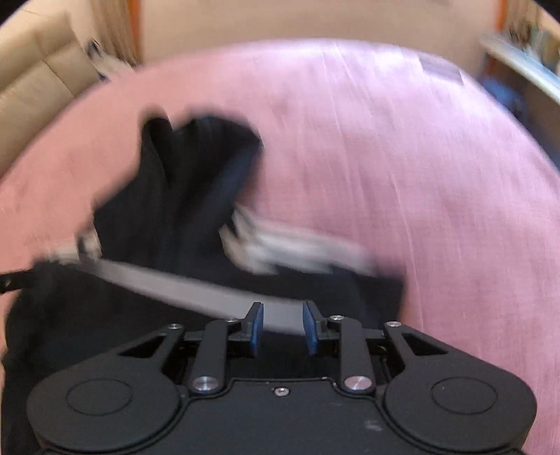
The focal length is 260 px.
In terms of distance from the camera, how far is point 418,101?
483mm

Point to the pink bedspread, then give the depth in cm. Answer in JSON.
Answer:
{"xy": [402, 157], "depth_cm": 36.5}

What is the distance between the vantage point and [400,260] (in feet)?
0.873

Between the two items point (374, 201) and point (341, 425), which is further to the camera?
point (374, 201)

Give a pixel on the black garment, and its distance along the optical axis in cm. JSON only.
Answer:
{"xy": [182, 195], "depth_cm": 30.1}

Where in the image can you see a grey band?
[168, 280]

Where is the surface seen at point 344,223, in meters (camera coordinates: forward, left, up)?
(0.301, -0.075, 0.023)

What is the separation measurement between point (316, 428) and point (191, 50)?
200.4cm

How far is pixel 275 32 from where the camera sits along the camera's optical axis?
48.64 inches

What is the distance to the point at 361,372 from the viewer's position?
61 millimetres

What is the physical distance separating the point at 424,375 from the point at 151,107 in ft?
2.545

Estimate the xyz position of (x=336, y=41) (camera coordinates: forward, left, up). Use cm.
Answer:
(123.7, -35.1, 127.9)

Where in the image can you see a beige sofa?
(38, 81)

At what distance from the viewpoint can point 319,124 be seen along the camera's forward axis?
429 millimetres

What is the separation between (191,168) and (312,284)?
0.718 ft

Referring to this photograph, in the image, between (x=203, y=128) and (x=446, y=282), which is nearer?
(x=446, y=282)

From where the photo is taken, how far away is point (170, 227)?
0.938 feet

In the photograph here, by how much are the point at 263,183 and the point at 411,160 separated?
0.237m

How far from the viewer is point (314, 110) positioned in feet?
1.516

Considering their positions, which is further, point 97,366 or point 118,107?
point 118,107

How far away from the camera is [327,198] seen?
32.6cm
